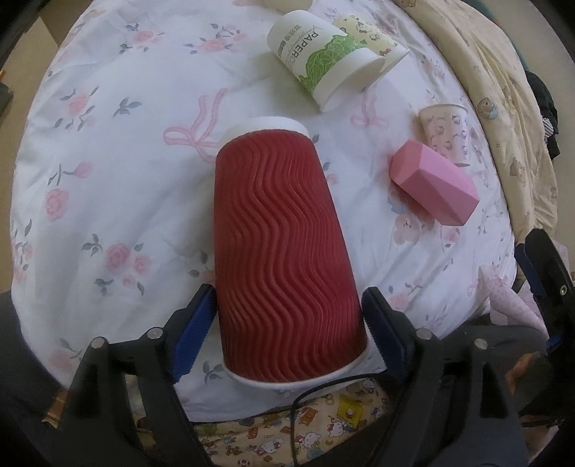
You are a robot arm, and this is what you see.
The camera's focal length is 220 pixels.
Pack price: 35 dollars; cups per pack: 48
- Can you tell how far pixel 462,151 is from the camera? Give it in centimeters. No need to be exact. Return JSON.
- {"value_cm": 18}
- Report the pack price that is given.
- The pack price is 35 dollars.
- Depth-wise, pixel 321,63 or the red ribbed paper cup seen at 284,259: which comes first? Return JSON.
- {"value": "red ribbed paper cup seen at 284,259"}
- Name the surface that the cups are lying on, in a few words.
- A white floral-patterned cloth
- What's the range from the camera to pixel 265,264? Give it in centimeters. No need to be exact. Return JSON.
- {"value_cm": 9}
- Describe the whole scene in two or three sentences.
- A black gripper reaches in from the bottom of the photo, with its two fingers on either side of a dark red ribbed cup that lies on its side. Beyond it, green, pink and other pale ribbed cups lie on a white cloth printed with pink flowers and ribbons. Patterned yellowish fabric shows at the right and bottom edges.
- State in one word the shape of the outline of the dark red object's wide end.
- Round
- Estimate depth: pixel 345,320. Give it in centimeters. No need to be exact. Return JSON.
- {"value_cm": 9}
